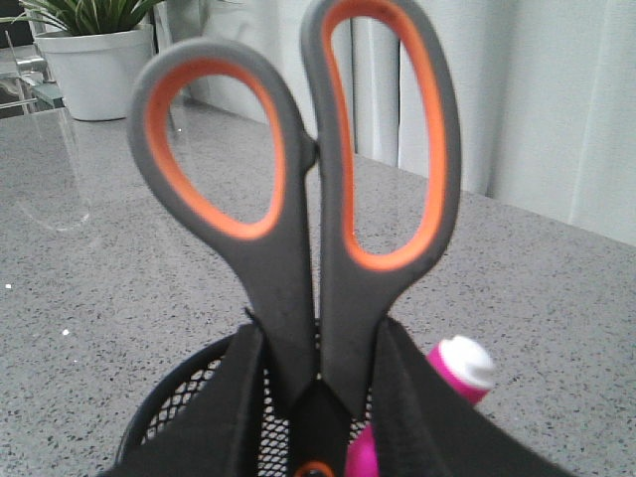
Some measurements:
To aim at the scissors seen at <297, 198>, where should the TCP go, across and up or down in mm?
6 mm to the left and 42 mm up
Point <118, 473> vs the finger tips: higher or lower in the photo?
lower
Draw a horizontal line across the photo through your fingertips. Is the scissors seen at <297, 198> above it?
yes
